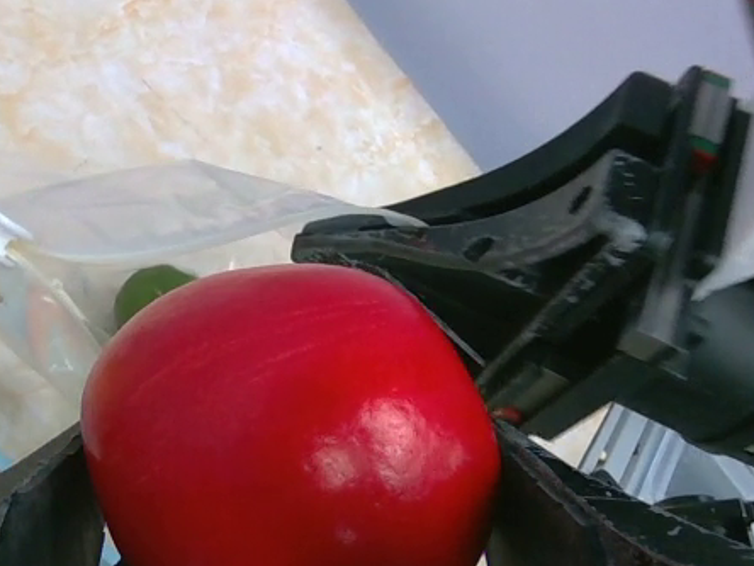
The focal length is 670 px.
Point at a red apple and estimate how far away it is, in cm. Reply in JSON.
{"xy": [301, 435], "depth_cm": 10.0}
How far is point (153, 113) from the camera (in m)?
0.483
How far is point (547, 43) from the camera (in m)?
0.610
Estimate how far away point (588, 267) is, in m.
0.149
